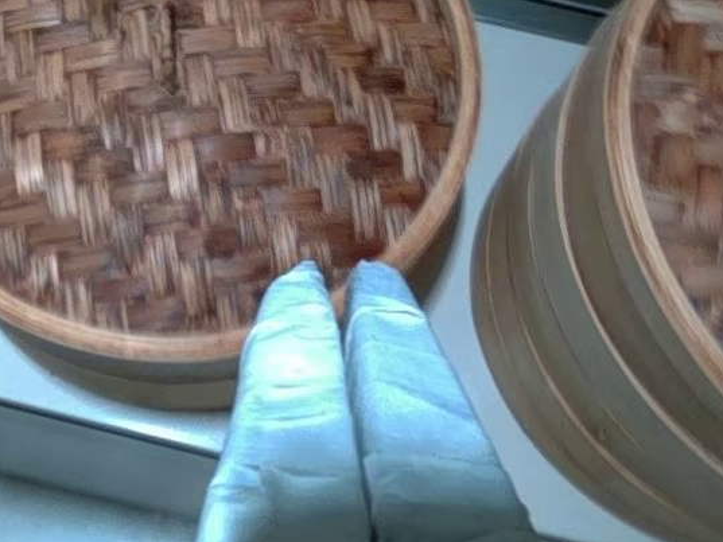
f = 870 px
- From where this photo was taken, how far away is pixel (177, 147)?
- 38 cm
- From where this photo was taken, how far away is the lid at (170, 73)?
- 39 cm
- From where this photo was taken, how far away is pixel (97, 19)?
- 39 cm
